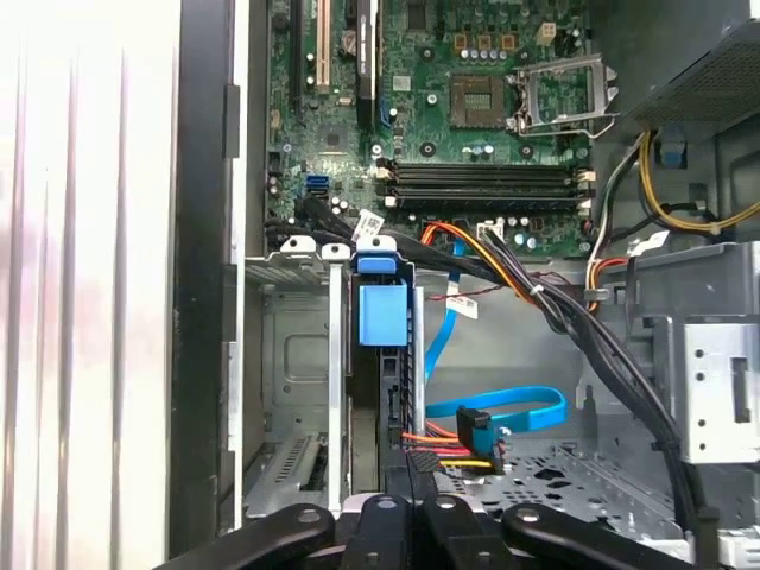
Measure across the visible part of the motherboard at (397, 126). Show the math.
Real size ≈ 23.4 cm
Edges: (268, 125), (583, 129)
Size in the image = sqrt((583 - 268)^2 + (129 - 125)^2) = 315 px
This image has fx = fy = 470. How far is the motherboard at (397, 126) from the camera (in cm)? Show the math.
Depth = focal length * real size / size in the image = 470 * 23.4 / 315 = 34.9 cm
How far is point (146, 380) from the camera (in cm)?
35.4
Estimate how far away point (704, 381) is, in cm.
20.4
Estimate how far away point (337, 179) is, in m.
0.349
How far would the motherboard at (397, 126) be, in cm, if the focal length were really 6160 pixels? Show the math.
Depth = focal length * real size / size in the image = 6160 * 23.4 / 315 = 457.6 cm
